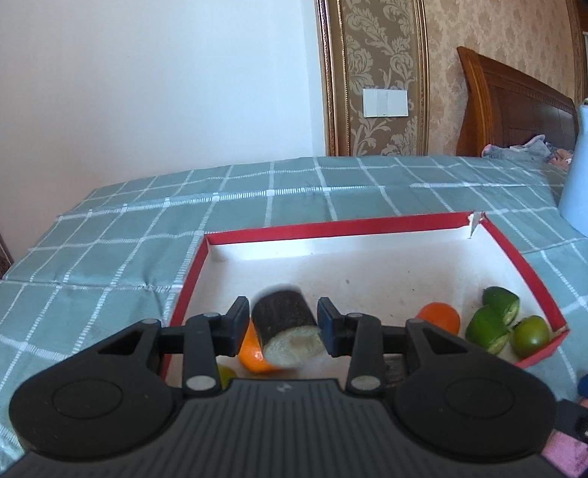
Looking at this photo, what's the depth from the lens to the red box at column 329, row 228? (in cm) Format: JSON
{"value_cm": 27.5}

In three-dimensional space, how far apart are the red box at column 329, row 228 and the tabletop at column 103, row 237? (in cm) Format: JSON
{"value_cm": 32.5}

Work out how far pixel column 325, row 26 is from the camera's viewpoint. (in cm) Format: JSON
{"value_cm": 56.8}

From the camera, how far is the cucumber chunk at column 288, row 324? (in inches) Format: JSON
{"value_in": 4.7}

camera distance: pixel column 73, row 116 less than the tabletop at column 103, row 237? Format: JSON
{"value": false}

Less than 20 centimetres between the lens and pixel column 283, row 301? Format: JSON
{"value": true}

